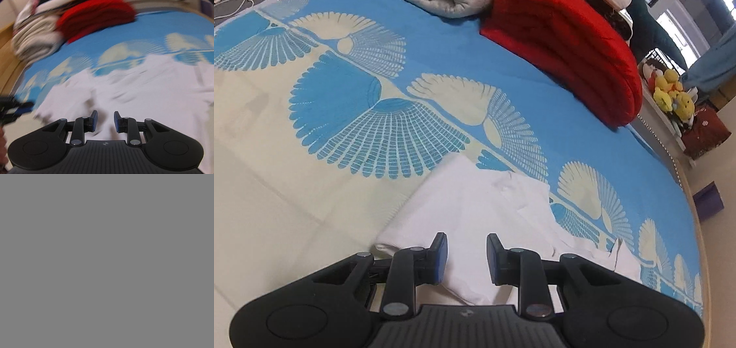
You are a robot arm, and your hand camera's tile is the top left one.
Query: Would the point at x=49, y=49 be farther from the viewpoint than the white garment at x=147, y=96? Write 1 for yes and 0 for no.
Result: 1
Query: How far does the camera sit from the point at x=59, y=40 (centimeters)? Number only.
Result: 66.2
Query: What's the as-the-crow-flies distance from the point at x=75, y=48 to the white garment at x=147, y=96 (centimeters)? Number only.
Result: 52.7
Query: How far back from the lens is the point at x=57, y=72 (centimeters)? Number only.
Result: 47.1
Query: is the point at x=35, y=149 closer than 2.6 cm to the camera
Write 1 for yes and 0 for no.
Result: 0
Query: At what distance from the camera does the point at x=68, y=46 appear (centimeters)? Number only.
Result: 64.2
